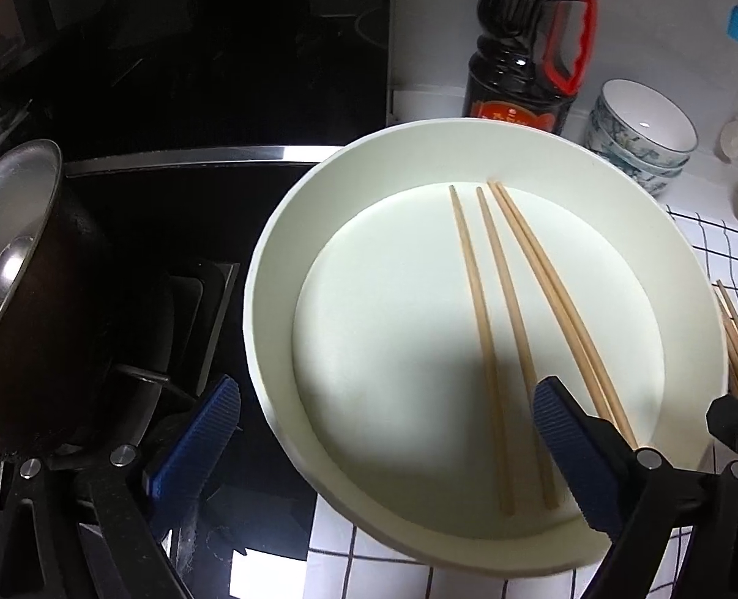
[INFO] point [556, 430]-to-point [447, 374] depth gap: 12.1 cm
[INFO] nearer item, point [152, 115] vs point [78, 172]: Point [152, 115]
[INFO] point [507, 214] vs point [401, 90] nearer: Point [507, 214]
